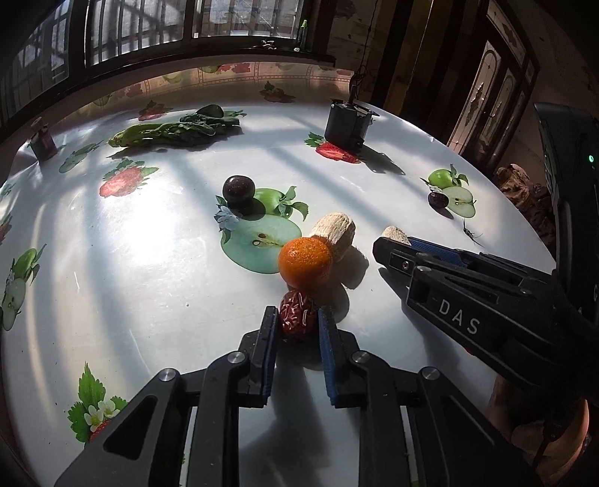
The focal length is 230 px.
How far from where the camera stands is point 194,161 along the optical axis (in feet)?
0.71

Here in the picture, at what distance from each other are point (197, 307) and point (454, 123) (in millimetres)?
2635

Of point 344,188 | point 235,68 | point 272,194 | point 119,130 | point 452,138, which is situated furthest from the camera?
point 452,138

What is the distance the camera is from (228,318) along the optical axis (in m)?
0.12

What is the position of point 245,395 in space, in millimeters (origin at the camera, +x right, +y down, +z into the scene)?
(-17, 45, 62)

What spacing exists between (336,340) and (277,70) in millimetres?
534

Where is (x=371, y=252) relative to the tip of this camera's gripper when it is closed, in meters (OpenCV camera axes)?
(0.056, -0.035, 0.040)

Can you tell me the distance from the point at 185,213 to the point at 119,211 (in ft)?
0.23

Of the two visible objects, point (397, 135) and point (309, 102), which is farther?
point (309, 102)

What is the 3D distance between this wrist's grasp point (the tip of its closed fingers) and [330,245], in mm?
44

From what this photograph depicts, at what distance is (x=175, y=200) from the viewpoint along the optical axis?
0.17m

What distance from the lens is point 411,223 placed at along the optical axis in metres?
0.20

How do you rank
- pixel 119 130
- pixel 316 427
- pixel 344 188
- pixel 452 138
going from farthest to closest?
pixel 452 138
pixel 119 130
pixel 344 188
pixel 316 427

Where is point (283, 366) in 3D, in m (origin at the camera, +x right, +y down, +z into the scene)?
(-0.008, 0.060, 0.110)

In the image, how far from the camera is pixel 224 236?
158 millimetres

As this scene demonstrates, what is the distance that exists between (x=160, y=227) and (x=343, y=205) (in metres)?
0.16

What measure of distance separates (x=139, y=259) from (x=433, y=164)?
14.82 inches

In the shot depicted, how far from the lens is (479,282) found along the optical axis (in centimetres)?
7.4

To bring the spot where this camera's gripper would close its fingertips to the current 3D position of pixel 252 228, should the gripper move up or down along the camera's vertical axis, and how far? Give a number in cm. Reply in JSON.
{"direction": "up", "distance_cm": 5.2}

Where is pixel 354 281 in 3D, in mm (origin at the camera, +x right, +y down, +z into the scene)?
(37, 19, 152)

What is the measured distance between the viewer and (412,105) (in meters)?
0.93

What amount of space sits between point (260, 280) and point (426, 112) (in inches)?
54.90

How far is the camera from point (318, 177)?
22.6cm

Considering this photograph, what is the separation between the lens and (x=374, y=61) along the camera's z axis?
92.1 centimetres

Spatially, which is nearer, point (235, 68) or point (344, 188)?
point (344, 188)

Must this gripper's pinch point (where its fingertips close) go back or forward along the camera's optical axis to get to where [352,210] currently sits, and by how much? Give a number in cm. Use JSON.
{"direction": "forward", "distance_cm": 6.8}

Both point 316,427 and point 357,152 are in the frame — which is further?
point 357,152
